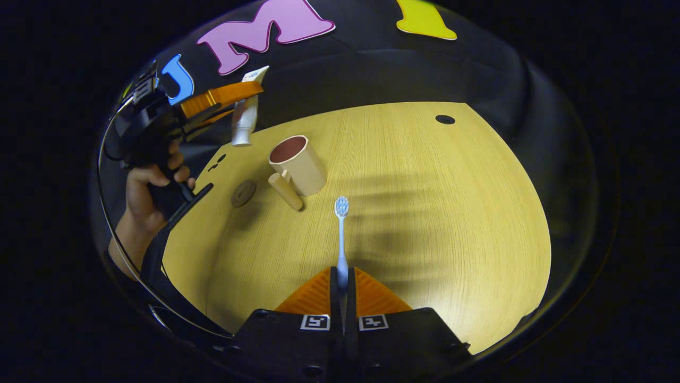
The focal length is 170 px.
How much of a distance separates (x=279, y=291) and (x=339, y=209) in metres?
0.20

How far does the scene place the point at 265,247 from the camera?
0.28 meters

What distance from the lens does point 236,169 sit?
19.33 inches

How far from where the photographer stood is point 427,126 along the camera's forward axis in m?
0.34

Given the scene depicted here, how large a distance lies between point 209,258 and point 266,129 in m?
0.57

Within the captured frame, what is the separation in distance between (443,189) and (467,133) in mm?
210

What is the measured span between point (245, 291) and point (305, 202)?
0.23 metres

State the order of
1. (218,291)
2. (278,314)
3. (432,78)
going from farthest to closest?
(432,78) → (218,291) → (278,314)

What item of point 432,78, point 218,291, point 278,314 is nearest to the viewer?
point 278,314

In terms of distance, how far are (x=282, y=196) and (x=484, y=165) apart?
0.38 meters

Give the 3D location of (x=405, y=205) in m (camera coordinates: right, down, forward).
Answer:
(0.101, 0.016, 0.252)

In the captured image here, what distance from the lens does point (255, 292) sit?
9.06 inches

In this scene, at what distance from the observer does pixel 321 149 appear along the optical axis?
40.3 centimetres

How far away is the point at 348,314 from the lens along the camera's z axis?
7.4cm

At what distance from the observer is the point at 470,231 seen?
19.2cm

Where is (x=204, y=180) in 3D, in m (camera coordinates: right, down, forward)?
(-0.591, -0.078, 0.560)

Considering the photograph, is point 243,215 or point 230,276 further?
point 243,215

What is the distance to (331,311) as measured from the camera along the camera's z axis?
7.5 centimetres

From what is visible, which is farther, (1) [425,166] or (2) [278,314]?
(1) [425,166]

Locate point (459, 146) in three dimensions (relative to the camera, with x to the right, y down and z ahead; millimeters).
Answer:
(253, -120, 284)

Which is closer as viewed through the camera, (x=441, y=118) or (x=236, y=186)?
(x=441, y=118)

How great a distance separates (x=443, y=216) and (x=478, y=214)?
0.06 metres

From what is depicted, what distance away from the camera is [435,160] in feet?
0.93
